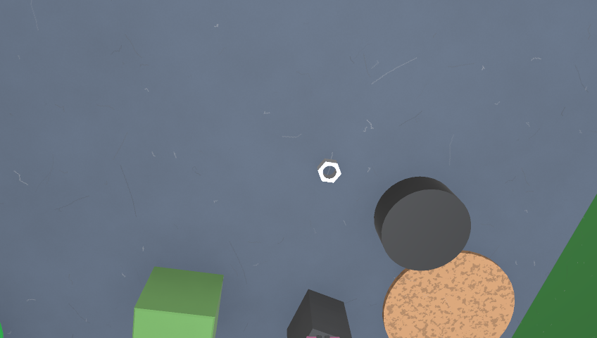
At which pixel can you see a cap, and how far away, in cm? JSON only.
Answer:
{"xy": [422, 223], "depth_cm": 27.1}

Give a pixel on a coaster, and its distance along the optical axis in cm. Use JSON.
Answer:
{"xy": [450, 301], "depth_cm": 31.2}

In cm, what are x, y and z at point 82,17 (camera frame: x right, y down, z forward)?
(-11.9, -8.4, 24.5)

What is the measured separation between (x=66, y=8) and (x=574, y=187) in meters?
0.328

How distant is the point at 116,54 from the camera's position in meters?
0.252

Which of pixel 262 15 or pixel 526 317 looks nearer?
pixel 262 15

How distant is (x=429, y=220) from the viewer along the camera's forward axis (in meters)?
0.270

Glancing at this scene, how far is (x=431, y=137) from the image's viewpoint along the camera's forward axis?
0.277 m

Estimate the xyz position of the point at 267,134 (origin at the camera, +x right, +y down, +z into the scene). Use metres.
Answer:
(-0.019, -0.021, 0.271)

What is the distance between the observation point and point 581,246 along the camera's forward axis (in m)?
1.022

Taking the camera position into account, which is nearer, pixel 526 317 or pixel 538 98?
pixel 538 98

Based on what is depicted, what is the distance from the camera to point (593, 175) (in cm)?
29.0

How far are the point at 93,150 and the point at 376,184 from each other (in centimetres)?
17.7

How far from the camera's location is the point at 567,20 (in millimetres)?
257

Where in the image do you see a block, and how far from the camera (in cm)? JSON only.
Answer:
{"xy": [319, 317], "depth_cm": 28.3}

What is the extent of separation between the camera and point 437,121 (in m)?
0.273

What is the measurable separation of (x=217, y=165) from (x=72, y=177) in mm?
90

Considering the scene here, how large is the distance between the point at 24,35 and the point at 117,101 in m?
0.059

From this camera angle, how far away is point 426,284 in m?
0.307

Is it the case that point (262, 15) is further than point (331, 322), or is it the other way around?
point (331, 322)

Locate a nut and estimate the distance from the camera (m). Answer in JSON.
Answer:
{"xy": [329, 177], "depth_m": 0.278}
